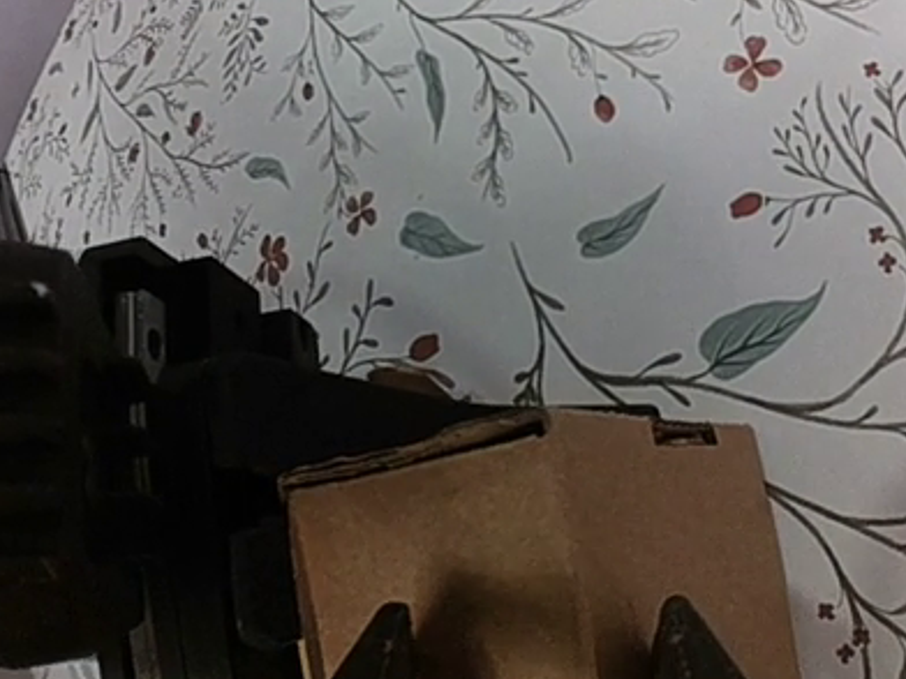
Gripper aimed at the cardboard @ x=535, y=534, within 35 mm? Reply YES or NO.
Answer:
YES
